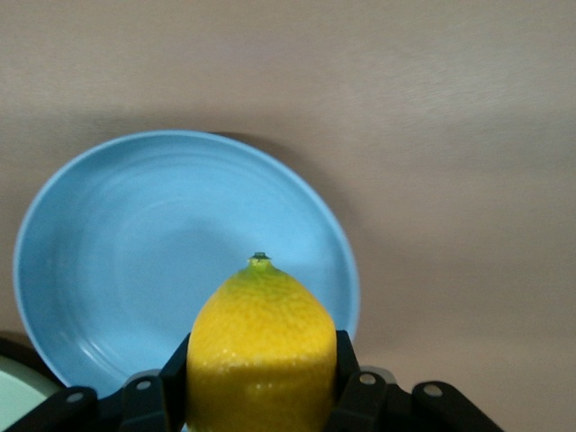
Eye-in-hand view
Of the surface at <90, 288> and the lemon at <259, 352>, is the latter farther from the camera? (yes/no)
no
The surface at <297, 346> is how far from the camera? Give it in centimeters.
roughly 11.8 cm
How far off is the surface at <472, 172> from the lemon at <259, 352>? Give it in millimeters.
roughly 163 mm
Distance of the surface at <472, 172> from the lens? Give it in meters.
roughly 0.204 m
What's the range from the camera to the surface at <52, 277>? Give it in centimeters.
roughly 20.3 cm
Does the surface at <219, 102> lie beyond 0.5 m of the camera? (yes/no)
no
